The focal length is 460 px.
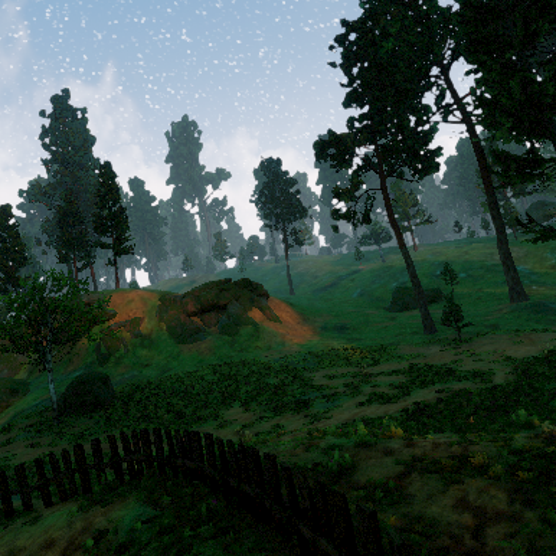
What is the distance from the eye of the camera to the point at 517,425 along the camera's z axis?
12.8 meters

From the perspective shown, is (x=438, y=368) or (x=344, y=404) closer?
(x=344, y=404)

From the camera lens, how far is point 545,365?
80.0ft

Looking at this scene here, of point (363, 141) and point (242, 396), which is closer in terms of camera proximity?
point (242, 396)

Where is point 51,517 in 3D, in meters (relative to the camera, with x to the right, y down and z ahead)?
(-5.36, 5.59, 10.67)

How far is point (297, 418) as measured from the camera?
24119 millimetres

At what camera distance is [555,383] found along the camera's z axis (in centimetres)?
1993

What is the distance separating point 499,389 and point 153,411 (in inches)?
781

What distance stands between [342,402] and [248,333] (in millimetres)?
20625

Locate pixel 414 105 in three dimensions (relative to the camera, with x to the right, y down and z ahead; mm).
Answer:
(12107, -15727, 42461)

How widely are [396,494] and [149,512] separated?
4.50m

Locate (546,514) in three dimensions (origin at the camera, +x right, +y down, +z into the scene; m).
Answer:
(3.27, 2.91, 6.35)

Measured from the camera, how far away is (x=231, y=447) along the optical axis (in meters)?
8.18

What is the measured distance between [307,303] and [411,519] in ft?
201

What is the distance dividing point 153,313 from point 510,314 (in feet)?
109

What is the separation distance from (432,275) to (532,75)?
3293 centimetres

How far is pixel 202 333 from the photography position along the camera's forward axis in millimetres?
45602

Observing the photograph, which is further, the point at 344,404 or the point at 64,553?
the point at 344,404

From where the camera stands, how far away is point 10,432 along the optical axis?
30.9m

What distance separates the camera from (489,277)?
194 ft

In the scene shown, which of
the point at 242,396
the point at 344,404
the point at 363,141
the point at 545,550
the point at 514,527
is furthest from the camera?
the point at 363,141

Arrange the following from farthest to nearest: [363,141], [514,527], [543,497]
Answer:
[363,141] > [543,497] > [514,527]

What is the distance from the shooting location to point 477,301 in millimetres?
50040
